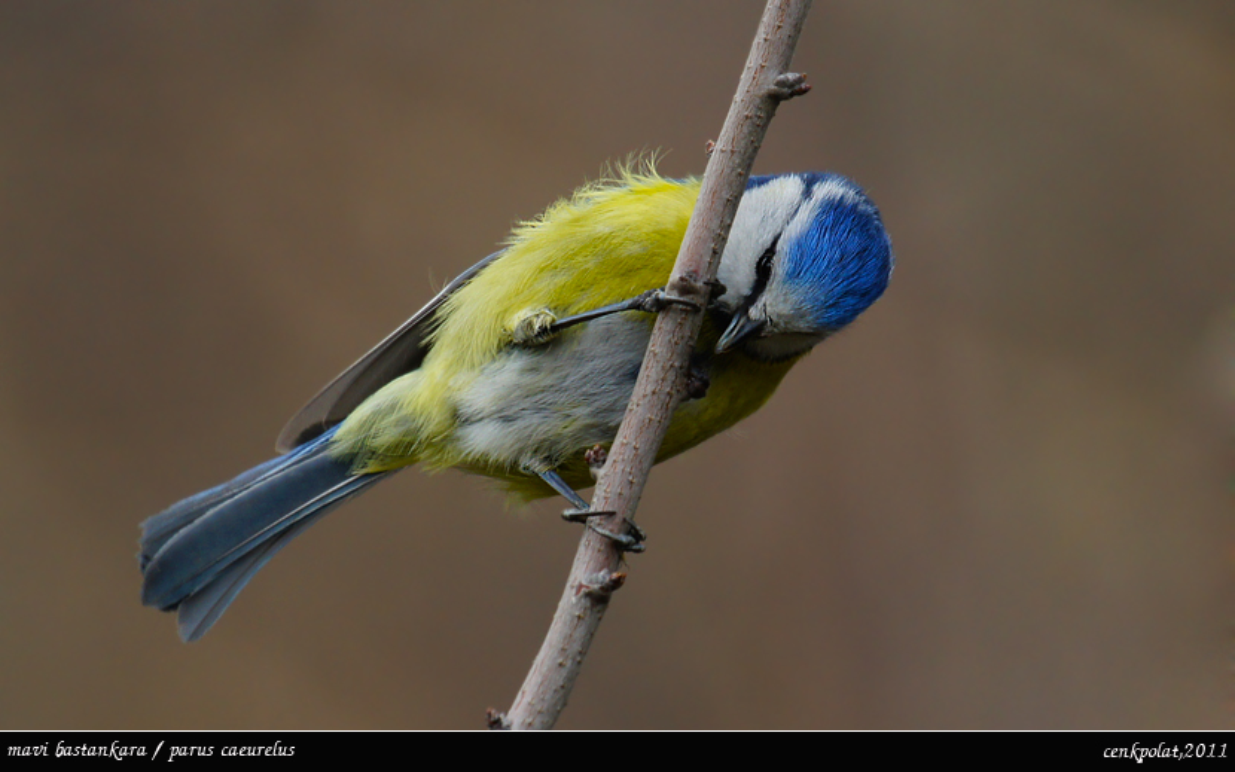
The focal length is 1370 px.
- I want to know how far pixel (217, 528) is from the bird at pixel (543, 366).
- about 5.8 cm
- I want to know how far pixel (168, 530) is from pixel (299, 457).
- about 2.2 cm
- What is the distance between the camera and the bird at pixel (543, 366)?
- about 18.4 cm
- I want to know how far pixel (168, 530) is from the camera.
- about 20.3 cm
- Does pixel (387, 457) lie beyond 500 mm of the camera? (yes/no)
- no
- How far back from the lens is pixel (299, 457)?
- about 20.7 cm
